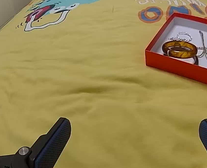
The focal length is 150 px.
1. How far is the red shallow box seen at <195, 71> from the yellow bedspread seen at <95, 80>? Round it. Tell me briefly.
approx 18 cm
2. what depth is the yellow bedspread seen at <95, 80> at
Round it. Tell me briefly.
Close to 29 cm.
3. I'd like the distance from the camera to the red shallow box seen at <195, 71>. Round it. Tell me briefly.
Approximately 22 cm.
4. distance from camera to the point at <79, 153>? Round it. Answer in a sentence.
The depth is 20 cm.
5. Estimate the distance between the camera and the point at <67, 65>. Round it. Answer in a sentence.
It's 34 cm away.
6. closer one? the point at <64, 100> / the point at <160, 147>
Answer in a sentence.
The point at <160, 147> sits closer.
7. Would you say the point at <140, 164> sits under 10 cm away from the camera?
no
